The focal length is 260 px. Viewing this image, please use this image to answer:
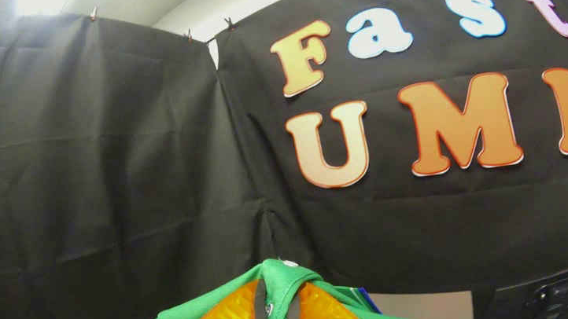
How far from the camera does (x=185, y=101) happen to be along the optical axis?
41.53 inches

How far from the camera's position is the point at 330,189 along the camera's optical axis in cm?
103.2

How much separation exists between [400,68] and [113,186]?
1.090 meters

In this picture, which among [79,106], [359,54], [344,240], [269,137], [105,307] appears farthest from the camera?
[269,137]

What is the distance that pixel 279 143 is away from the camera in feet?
3.830

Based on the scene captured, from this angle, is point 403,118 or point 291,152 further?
point 291,152

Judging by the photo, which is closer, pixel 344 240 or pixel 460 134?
pixel 460 134

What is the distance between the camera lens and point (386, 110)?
0.840 meters

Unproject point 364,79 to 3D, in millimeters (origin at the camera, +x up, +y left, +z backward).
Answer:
(342, -297, -882)

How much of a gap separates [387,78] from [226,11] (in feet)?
4.078

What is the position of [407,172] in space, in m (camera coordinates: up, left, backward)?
(-0.045, -0.425, -0.813)

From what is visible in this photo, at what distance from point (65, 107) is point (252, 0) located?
1.250 meters

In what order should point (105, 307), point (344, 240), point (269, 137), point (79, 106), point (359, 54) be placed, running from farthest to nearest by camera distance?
1. point (269, 137)
2. point (344, 240)
3. point (359, 54)
4. point (79, 106)
5. point (105, 307)

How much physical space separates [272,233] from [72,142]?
0.974m

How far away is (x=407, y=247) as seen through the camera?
2.734 ft

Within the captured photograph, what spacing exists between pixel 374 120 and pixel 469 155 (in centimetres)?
36.4

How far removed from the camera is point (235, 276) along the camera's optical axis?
97.8cm

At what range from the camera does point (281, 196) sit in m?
1.186

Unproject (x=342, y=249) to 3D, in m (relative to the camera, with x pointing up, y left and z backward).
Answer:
(-0.443, -0.257, -1.034)

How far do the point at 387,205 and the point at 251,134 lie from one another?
0.721 meters

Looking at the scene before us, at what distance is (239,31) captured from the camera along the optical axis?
1.270 meters

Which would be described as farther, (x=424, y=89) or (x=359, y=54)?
(x=359, y=54)

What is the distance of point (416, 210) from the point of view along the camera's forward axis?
0.803 m
